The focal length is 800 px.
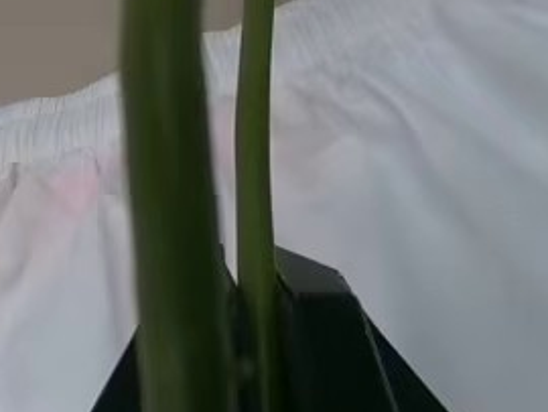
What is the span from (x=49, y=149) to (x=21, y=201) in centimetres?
2.5

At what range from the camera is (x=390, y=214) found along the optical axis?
254 millimetres

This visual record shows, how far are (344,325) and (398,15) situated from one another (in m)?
0.23

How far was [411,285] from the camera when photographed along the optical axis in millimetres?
243

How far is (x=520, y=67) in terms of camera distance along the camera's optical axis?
0.27 meters

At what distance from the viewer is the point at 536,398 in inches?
8.79

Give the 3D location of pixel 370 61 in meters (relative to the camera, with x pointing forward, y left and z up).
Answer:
(0.282, -0.032, 0.049)

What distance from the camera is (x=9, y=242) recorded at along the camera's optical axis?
291mm

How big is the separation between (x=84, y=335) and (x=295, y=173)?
8.7cm

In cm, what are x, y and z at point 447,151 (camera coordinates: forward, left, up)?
(26.0, -5.3, 1.7)

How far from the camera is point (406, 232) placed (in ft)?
0.82

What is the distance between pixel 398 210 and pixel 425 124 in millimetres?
31

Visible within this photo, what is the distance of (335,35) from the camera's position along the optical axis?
0.29 meters

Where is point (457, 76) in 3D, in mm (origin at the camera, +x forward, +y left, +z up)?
(272, -59, 42)

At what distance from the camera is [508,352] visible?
0.755ft

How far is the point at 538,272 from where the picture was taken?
23.9cm

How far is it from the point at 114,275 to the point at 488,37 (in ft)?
0.48
